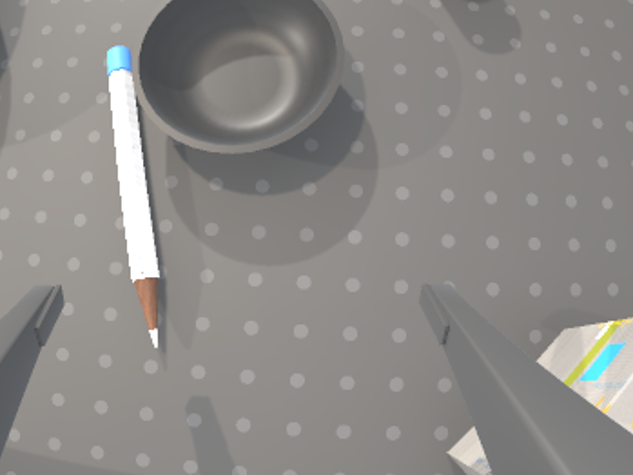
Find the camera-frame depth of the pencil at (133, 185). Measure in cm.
Its depth is about 21 centimetres.
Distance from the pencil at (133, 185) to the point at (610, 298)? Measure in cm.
Estimated: 20 centimetres.
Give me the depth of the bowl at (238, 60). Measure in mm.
Its depth is about 229 millimetres.
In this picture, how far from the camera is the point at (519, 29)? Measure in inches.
Its depth is about 9 inches.
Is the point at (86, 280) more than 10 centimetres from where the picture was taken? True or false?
True
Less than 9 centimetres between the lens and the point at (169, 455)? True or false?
False
